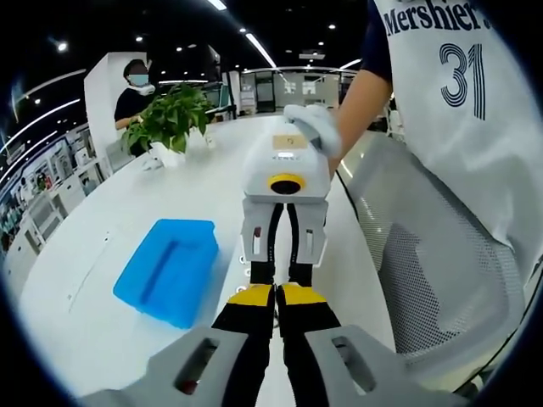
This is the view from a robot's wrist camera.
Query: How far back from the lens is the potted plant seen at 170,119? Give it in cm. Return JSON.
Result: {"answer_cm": 48.3}
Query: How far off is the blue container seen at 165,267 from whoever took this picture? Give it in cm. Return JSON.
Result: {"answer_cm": 25.1}
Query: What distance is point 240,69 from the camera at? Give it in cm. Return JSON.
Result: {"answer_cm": 465.8}
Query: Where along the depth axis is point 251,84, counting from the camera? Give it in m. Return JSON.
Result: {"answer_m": 5.051}
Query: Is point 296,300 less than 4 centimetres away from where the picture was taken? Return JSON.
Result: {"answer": false}
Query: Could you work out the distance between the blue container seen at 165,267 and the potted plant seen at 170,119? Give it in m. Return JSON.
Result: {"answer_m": 0.488}
